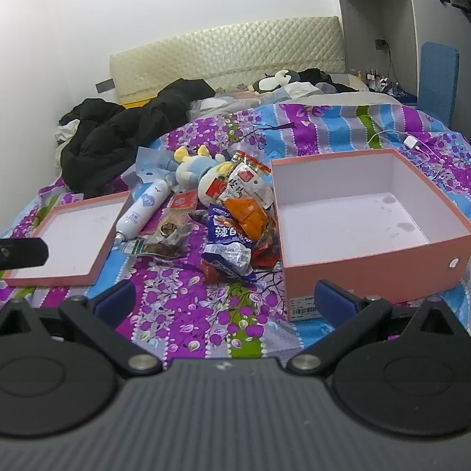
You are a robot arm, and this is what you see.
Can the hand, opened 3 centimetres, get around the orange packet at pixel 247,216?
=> nope
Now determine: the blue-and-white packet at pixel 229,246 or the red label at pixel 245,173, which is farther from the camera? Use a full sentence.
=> From the camera's viewpoint, the farther of the blue-and-white packet at pixel 229,246 and the red label at pixel 245,173 is the red label.
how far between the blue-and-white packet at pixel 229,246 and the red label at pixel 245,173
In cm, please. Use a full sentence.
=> A string stretched from the blue-and-white packet at pixel 229,246 to the red label at pixel 245,173 would measure 19.2 centimetres.
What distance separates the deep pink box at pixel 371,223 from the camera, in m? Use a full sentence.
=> In this image, the depth of the deep pink box at pixel 371,223 is roughly 0.546 metres.
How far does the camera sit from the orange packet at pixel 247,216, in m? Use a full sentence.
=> The estimated depth of the orange packet at pixel 247,216 from the camera is 0.541 metres.
